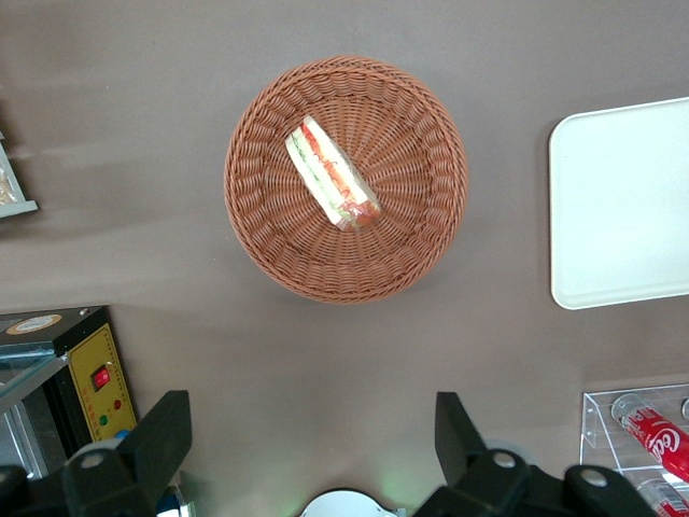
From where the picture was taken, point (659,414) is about 23.9 in away.
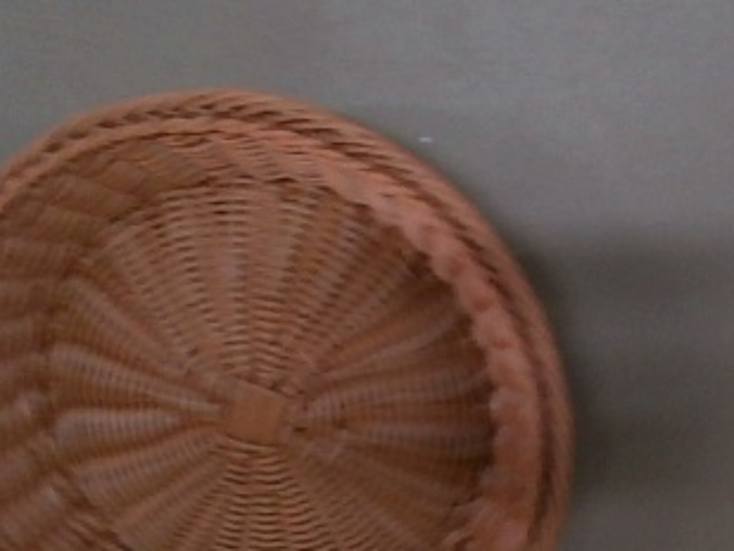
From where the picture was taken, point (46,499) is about 18.5 in away.
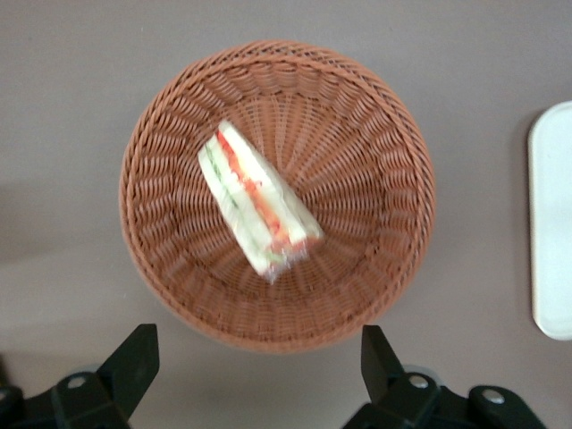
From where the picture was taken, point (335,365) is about 16.6 in away.
